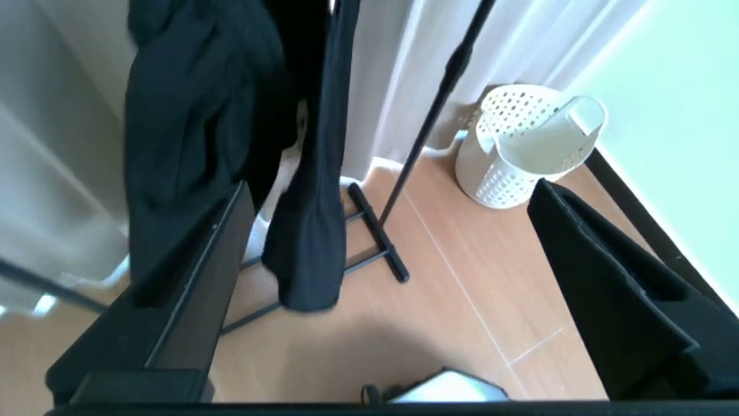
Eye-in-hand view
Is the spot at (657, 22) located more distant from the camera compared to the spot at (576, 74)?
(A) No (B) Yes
(A)
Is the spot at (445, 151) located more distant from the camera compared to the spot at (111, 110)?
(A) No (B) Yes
(B)
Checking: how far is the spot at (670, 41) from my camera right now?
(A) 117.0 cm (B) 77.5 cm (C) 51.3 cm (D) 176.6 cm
(A)
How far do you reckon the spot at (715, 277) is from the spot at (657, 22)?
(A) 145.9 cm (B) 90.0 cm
(B)
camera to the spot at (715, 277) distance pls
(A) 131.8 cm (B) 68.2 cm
(A)
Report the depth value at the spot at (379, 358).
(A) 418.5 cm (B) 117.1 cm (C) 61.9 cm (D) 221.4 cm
(B)
